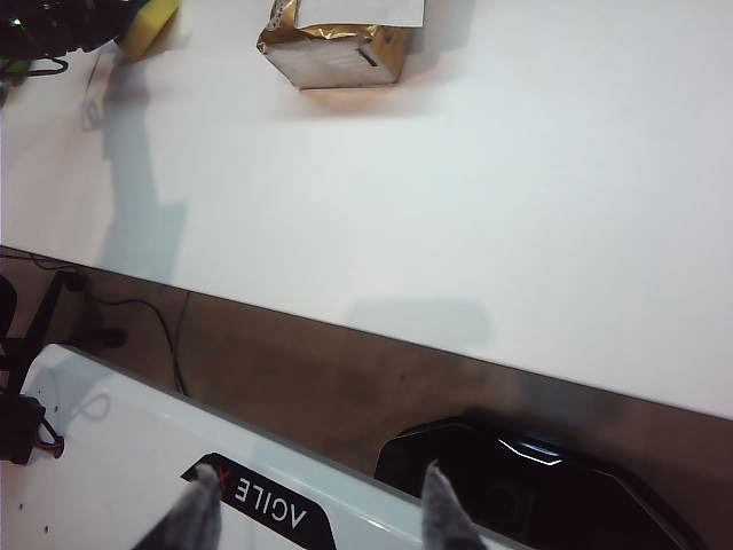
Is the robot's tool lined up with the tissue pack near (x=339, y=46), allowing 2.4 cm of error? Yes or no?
No

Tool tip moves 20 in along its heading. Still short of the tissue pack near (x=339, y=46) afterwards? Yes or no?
No

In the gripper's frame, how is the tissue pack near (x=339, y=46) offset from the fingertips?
2.0 cm to the left, 2.9 cm up, 30.9 cm forward

